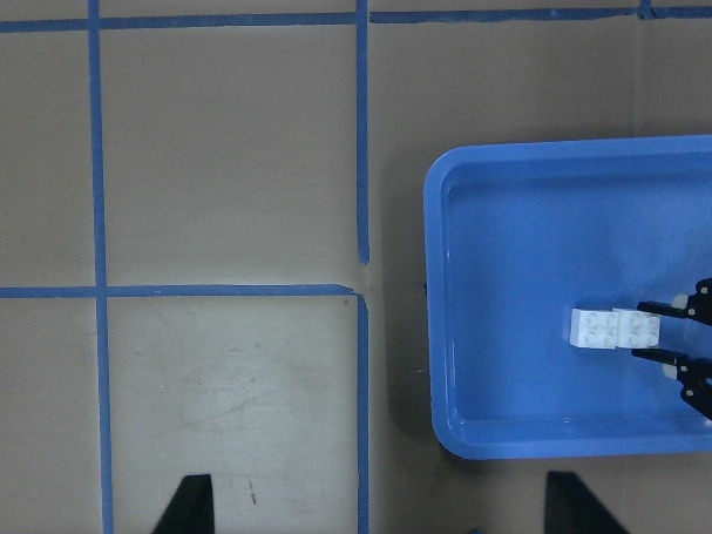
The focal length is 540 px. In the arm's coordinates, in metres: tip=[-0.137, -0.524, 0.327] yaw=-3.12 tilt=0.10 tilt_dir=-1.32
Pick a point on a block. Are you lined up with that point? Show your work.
Block: at (592, 328)
Going straight down, the gripper lands at: (365, 341)
Offset right in the picture ≈ 0.195 m
Offset up in the picture ≈ 0.012 m
Picture right, in the arm's axes = (cos(yaw), sin(yaw)) = (cos(-3.12), sin(-3.12)) = (-1.000, -0.022)
Picture up, in the arm's axes = (-sin(yaw), cos(yaw)) = (0.022, -1.000)
Move = offset right × picture right + offset up × picture up = 0.195 × (-1.000, -0.022) + 0.012 × (0.022, -1.000) = (-0.195, -0.016) m
Goal = tip + move = (-0.137, -0.524) + (-0.195, -0.016) = (-0.332, -0.540) m
Length of the move = √((-0.195)² + (-0.016)²) = 0.196 m
Lined up (within 0.02 m)? 0.196 ≥ 0.02, so no
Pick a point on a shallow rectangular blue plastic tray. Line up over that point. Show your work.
Shallow rectangular blue plastic tray: at (541, 229)
Going straight down, the gripper lands at: (365, 341)
Offset right in the picture ≈ 0.158 m
Offset up in the picture ≈ 0.099 m
Picture right, in the arm's axes = (cos(yaw), sin(yaw)) = (cos(-3.12), sin(-3.12)) = (-1.000, -0.022)
Picture up, in the arm's axes = (-sin(yaw), cos(yaw)) = (0.022, -1.000)
Move = offset right × picture right + offset up × picture up = 0.158 × (-1.000, -0.022) + 0.099 × (0.022, -1.000) = (-0.156, -0.102) m
Goal = tip + move = (-0.137, -0.524) + (-0.156, -0.102) = (-0.293, -0.626) m
Length of the move = √((-0.156)² + (-0.102)²) = 0.186 m
Lined up already (within 0.02 m)? 0.186 ≥ 0.02, so no
